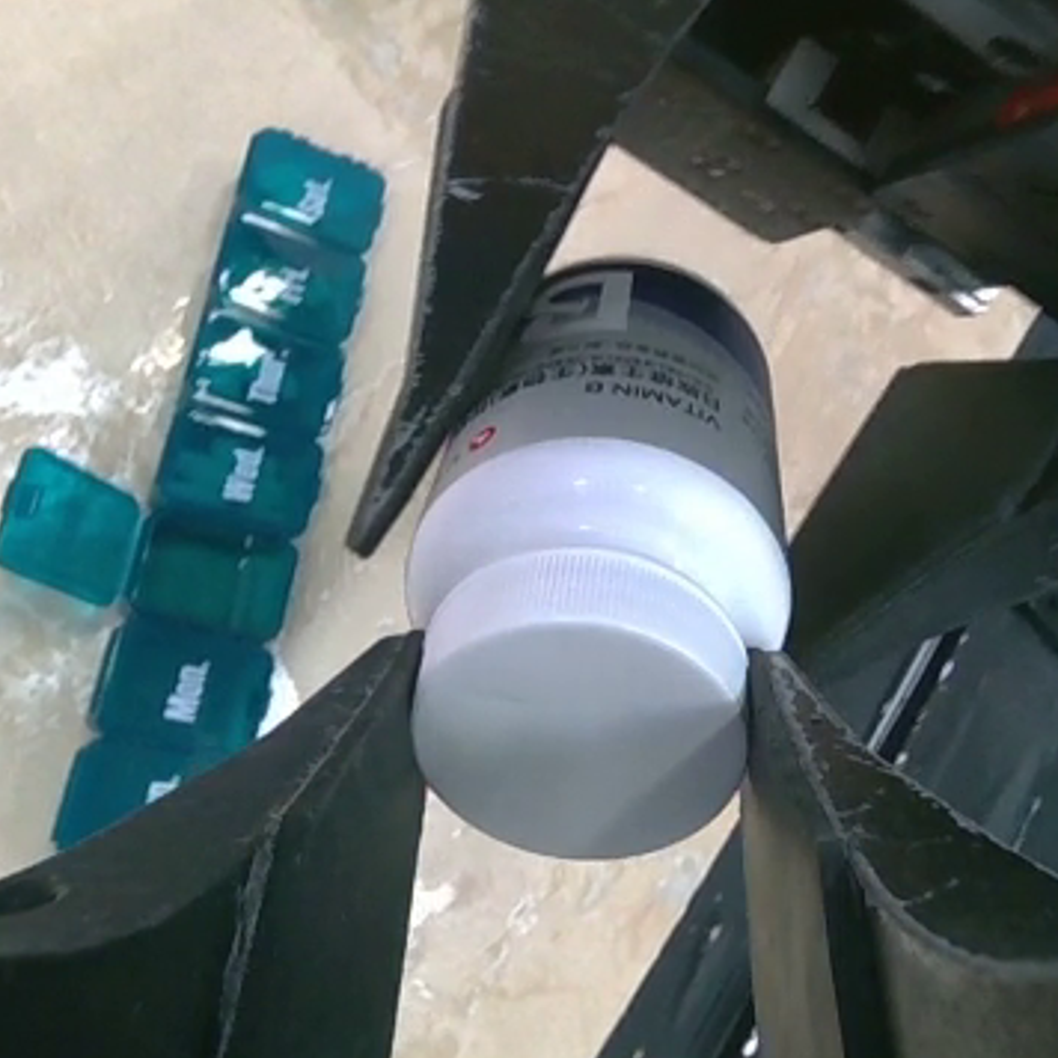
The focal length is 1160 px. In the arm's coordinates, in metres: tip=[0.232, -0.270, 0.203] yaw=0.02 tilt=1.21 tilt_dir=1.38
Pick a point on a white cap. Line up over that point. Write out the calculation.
White cap: pixel (578, 705)
Spot straight below the gripper: (582, 661)
Offset right in the picture ≈ -0.009 m
Offset up in the picture ≈ -0.008 m
Picture right, in the arm's axes = (cos(yaw), sin(yaw)) = (cos(0.02), sin(0.02)) = (1.000, 0.020)
Picture up, in the arm's axes = (-sin(yaw), cos(yaw)) = (-0.020, 1.000)
Move = offset right * picture right + offset up * picture up = -0.009 * (1.000, 0.020) + (-0.008) * (-0.020, 1.000) = (-0.009, -0.008) m
New position = tip + move = (0.232, -0.270) + (-0.009, -0.008) = (0.223, -0.278) m
Distance to move = sqrt((-0.009)^2 + (-0.008)^2) = 0.012 m
Already lined up (within 0.02 m)? 0.012 < 0.02, so yes
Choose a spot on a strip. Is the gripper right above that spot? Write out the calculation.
Strip: pixel (236, 476)
Spot straight below the gripper: (582, 661)
Offset right in the picture ≈ -0.018 m
Offset up in the picture ≈ 0.068 m
Picture right, in the arm's axes = (cos(yaw), sin(yaw)) = (cos(0.02), sin(0.02)) = (1.000, 0.020)
Picture up, in the arm's axes = (-sin(yaw), cos(yaw)) = (-0.020, 1.000)
Move = offset right * picture right + offset up * picture up = -0.018 * (1.000, 0.020) + 0.068 * (-0.020, 1.000) = (-0.019, 0.068) m
New position = tip + move = (0.232, -0.270) + (-0.019, 0.068) = (0.213, -0.202) m
Distance to move = sqrt((-0.019)^2 + 0.068^2) = 0.071 m
Lined up (within 0.02 m)? 0.071 >= 0.02, so no
